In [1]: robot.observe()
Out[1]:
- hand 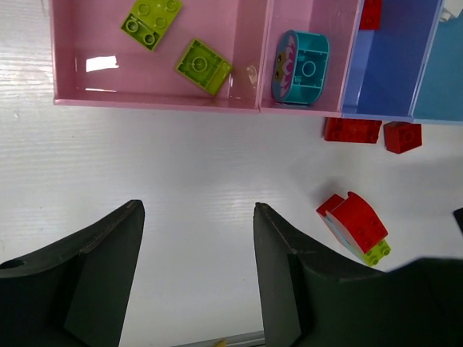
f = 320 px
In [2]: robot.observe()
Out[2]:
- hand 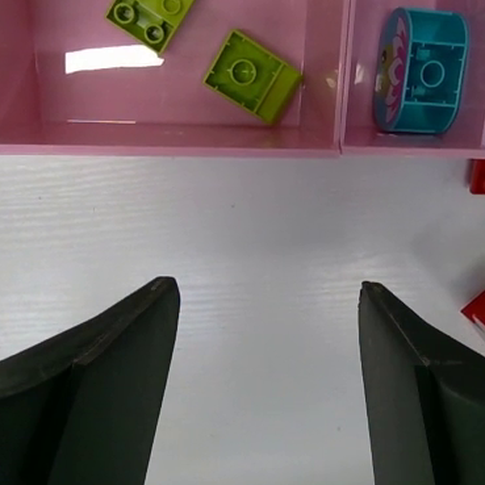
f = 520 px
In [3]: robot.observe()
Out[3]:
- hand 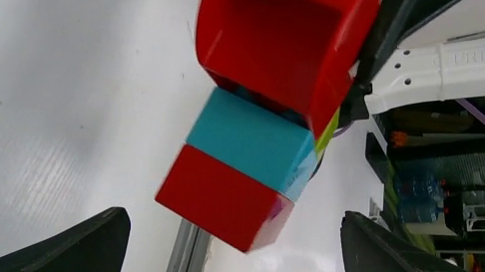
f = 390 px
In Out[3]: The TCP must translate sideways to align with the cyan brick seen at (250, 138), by 0.3 in to the right.
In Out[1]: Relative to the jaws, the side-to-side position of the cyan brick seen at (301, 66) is 3.4 in to the right.
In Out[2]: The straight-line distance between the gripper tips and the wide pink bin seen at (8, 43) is 6.7 in.
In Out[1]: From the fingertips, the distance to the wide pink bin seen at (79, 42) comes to 7.9 in.
